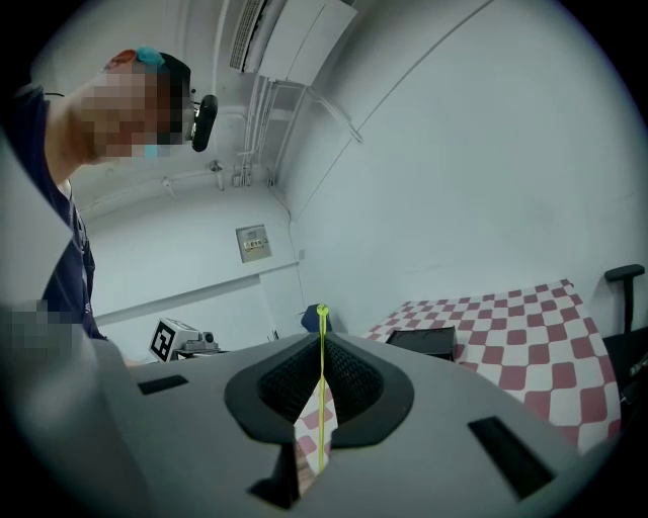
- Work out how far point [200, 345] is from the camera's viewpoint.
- 20 cm
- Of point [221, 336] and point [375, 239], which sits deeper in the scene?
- Point [221, 336]
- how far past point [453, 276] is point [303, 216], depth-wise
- 147 cm
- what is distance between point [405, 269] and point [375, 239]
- 34 cm
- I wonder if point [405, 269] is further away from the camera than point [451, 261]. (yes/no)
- Yes
